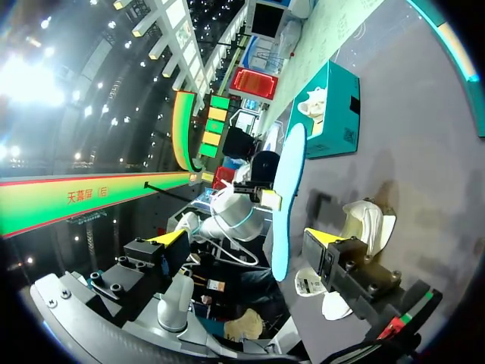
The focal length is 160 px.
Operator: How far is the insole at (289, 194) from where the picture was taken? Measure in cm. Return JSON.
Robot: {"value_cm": 21}
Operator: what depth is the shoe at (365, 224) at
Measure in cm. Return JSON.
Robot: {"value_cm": 22}
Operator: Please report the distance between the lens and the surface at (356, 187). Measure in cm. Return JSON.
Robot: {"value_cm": 37}
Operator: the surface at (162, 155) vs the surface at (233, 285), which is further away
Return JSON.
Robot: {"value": "surface at (162, 155)"}
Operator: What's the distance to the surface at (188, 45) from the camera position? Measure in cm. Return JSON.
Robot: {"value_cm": 559}
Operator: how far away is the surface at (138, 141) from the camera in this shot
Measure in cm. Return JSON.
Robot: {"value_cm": 582}
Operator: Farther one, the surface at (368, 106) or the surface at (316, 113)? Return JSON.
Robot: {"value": "surface at (316, 113)"}
